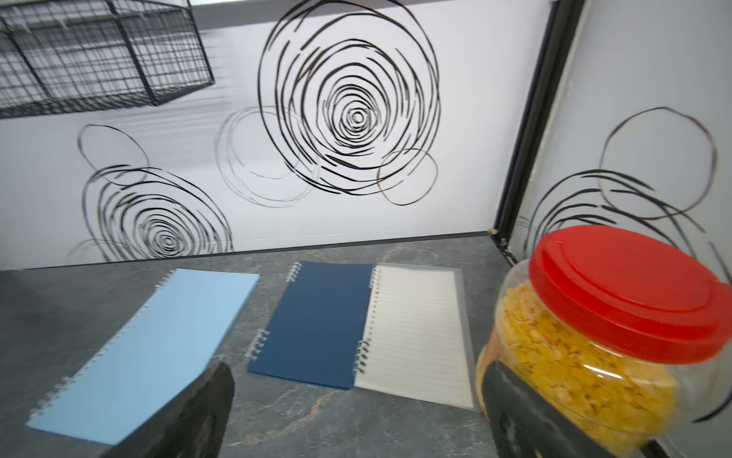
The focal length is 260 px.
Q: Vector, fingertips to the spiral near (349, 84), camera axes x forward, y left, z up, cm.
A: (34.3, 1.6, 27.9)
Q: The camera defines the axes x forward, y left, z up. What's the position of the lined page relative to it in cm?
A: (34.4, -7.7, -16.7)
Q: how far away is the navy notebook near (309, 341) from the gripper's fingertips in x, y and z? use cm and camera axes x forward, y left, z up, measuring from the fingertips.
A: (28.7, 7.5, -10.7)
